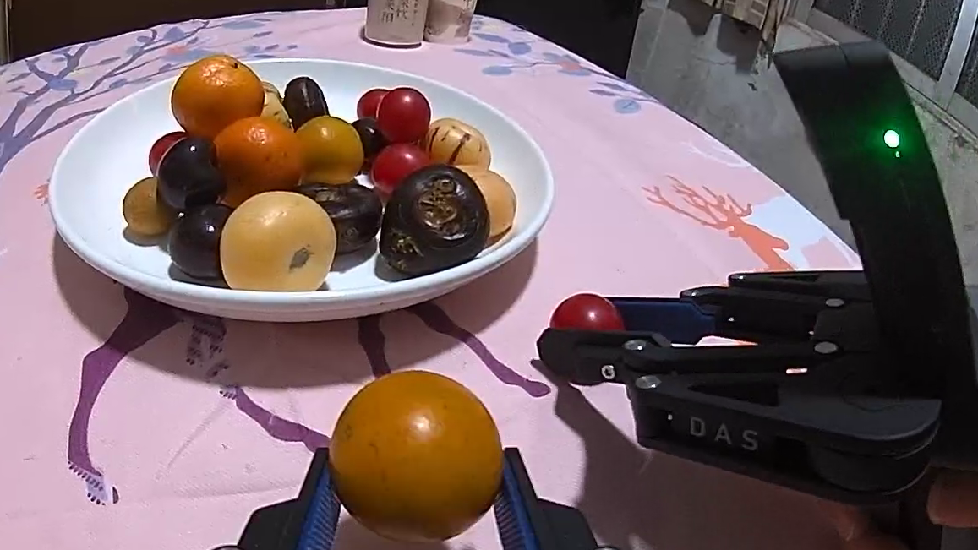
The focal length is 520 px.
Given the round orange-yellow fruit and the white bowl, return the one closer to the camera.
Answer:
Pretty sure it's the round orange-yellow fruit.
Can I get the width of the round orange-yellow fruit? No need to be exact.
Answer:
Something like 37mm.
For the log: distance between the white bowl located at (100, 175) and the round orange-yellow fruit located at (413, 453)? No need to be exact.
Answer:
approx 234mm
